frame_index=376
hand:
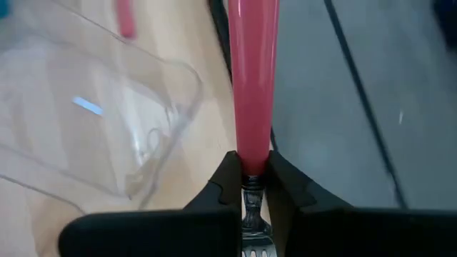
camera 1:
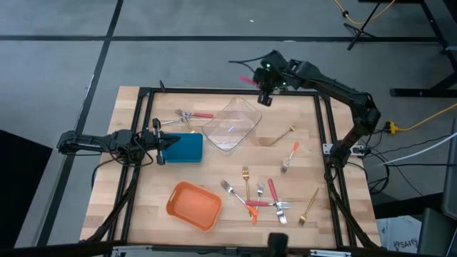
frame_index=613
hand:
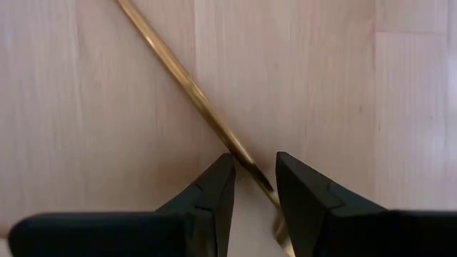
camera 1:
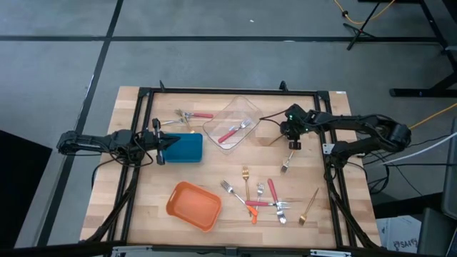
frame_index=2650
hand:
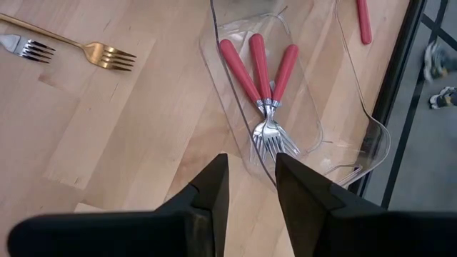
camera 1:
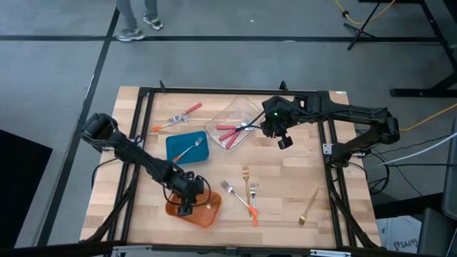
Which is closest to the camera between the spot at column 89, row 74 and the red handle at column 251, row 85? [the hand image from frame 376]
the red handle at column 251, row 85
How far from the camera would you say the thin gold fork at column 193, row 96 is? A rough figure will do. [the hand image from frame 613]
94 millimetres
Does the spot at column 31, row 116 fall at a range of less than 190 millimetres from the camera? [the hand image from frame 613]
yes
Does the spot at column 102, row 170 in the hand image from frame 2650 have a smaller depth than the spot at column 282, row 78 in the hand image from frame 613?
no
